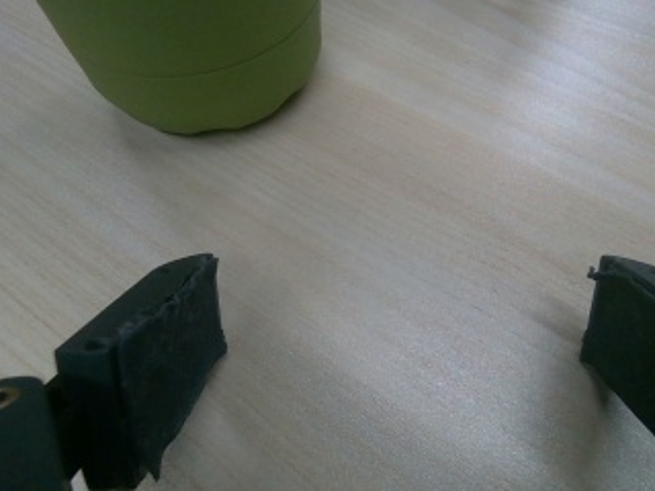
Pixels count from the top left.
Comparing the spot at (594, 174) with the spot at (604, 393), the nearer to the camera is the spot at (604, 393).
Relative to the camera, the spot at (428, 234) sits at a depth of five inches.
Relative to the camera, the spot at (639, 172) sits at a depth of five inches.
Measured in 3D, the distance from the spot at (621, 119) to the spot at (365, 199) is three inches.
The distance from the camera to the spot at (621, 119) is five inches.
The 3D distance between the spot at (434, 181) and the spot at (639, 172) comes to two inches.
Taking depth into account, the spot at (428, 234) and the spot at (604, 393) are two inches apart.
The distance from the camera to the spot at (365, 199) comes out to five inches.
